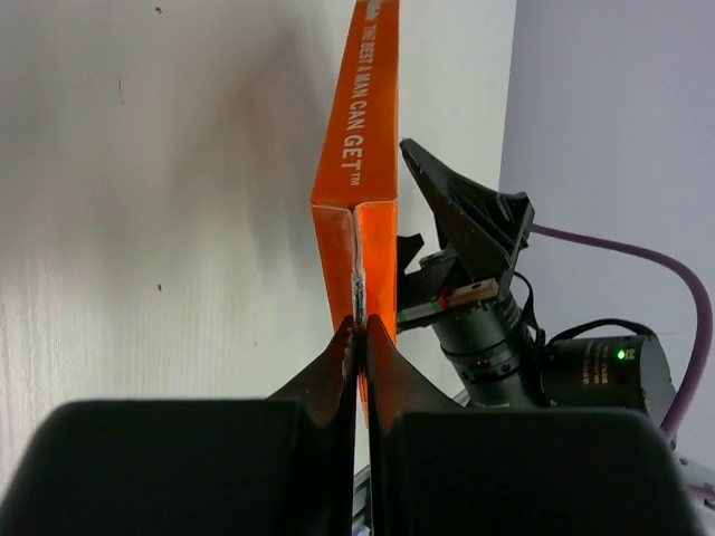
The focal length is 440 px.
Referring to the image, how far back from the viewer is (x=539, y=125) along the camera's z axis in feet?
2.307

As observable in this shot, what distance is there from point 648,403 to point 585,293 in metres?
0.507

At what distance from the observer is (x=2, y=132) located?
167 mm

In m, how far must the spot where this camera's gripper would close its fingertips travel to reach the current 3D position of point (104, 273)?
0.134

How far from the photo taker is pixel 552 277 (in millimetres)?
714

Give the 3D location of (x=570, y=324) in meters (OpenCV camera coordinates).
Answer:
(0.334, 0.089, 0.706)

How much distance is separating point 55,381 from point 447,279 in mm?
206

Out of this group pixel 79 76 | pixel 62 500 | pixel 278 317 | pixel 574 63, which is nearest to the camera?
pixel 62 500

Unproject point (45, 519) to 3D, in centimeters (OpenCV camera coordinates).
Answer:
(-2.2, 1.7, 2.9)

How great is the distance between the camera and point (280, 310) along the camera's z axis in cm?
30.9

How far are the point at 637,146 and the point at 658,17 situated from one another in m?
0.177

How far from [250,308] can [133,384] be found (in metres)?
0.083

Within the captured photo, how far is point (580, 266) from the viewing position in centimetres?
69.1

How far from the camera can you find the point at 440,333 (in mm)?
279

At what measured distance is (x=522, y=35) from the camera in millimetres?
704

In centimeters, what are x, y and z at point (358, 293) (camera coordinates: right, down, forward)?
(-0.2, 0.7, 12.9)

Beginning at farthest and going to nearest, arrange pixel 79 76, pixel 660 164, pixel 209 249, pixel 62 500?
pixel 660 164
pixel 209 249
pixel 79 76
pixel 62 500

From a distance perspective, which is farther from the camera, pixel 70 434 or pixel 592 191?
pixel 592 191

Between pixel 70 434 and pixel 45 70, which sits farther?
pixel 45 70

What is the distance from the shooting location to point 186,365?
0.249 meters

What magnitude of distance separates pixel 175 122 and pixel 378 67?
11.7 centimetres

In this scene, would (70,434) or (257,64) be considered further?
(257,64)

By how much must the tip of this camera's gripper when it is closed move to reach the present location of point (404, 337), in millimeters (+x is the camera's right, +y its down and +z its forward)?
(46, 56, 331)

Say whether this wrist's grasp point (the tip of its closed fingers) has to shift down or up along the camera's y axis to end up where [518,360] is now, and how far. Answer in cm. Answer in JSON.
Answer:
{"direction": "down", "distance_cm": 3.9}

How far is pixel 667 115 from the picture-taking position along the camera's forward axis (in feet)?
2.009

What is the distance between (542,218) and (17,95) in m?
0.693

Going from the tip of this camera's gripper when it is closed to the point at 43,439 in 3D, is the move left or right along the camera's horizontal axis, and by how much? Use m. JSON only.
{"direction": "left", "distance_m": 0.023}
